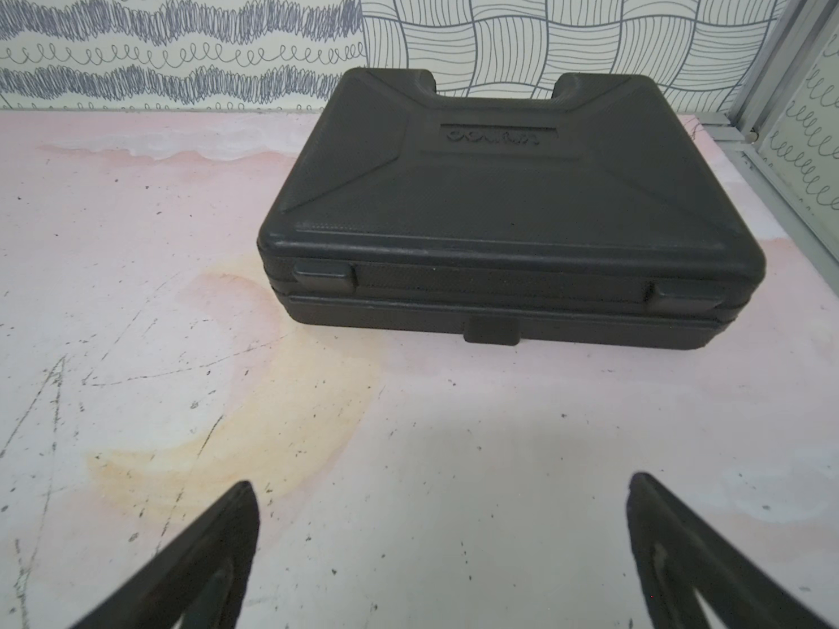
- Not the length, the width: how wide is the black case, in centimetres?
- 14.5 cm
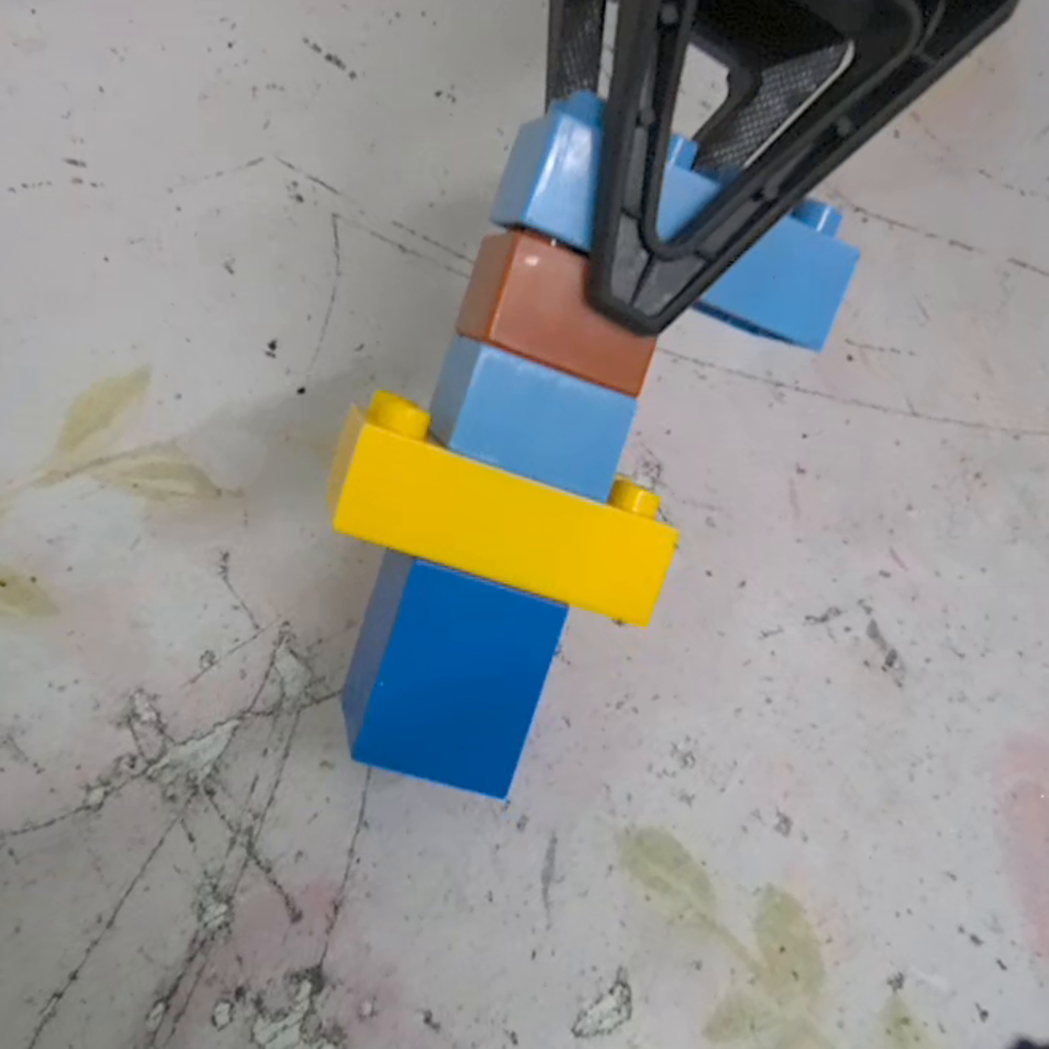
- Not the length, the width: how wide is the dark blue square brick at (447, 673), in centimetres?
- 3.6 cm
